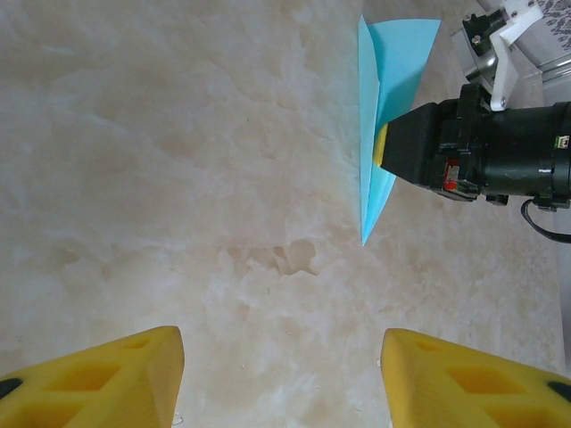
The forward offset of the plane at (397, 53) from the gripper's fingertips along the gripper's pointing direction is 281 mm.
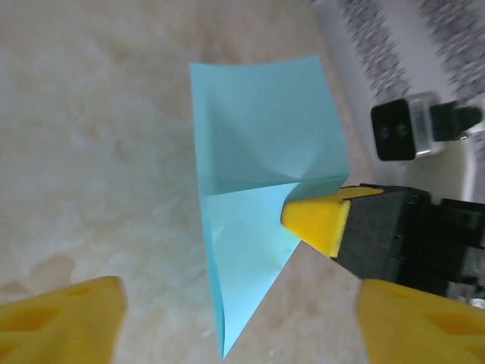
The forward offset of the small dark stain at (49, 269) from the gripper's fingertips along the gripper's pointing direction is 71 mm.
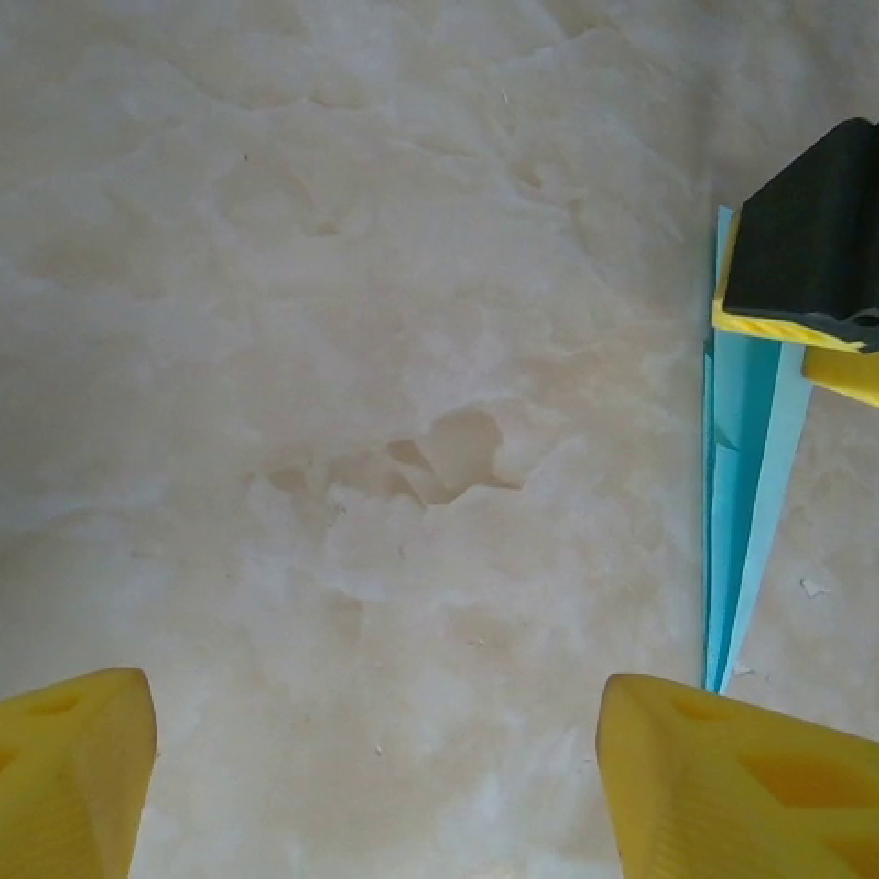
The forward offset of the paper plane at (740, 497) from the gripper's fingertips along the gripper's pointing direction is 157 mm.
